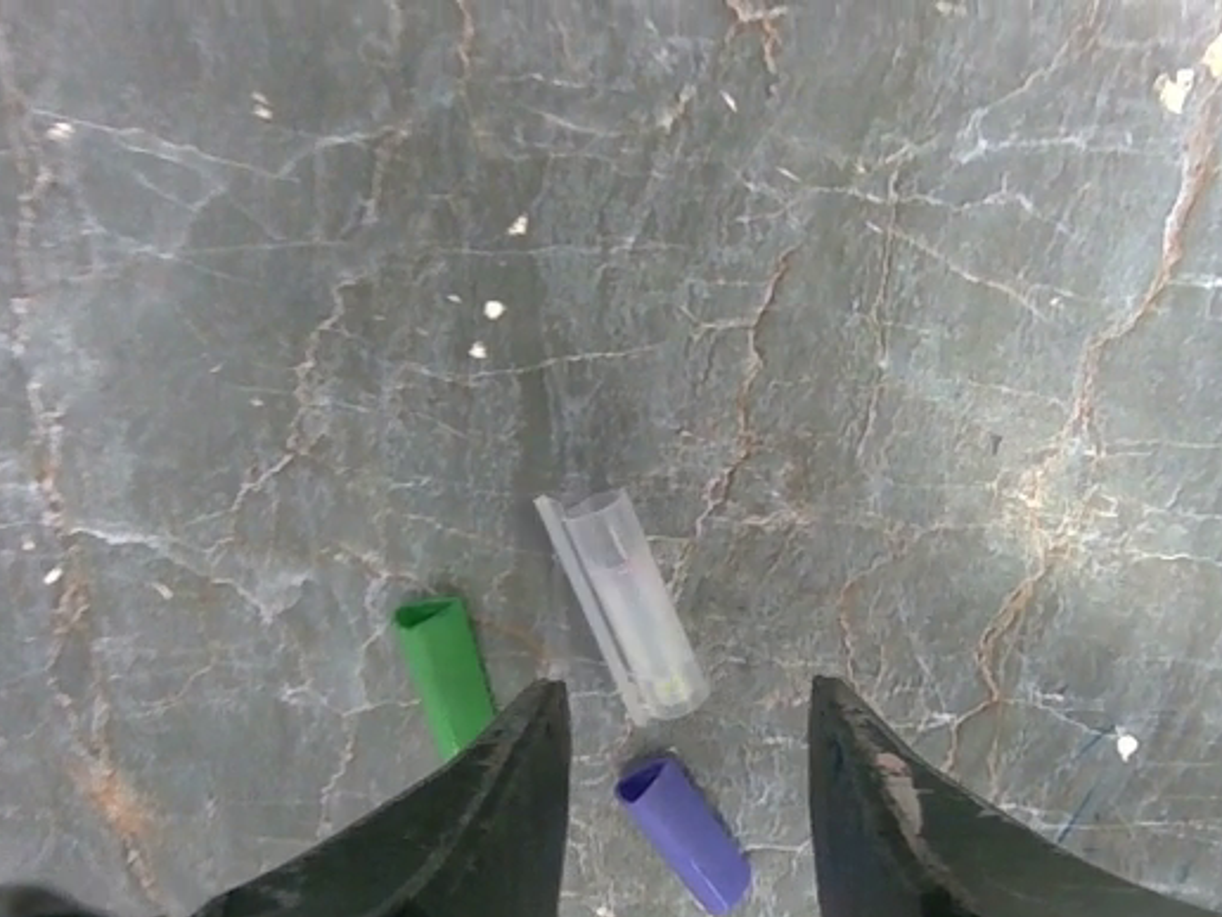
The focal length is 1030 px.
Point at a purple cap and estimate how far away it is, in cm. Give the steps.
Pixel: (659, 794)
Opposite edges: (637, 764), (740, 900)
Apparent size = √((740 - 637)² + (900 - 764)²) = 171 px
Actual size ≈ 3.2 cm
Distance = focal length × actual size / apparent size = 1030 × 3.2 / 171 = 19.3 cm
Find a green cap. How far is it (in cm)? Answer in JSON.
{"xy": [436, 638], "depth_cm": 17.9}
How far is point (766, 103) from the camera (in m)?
0.147
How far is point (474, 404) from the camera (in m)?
0.169
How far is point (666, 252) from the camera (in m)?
0.156
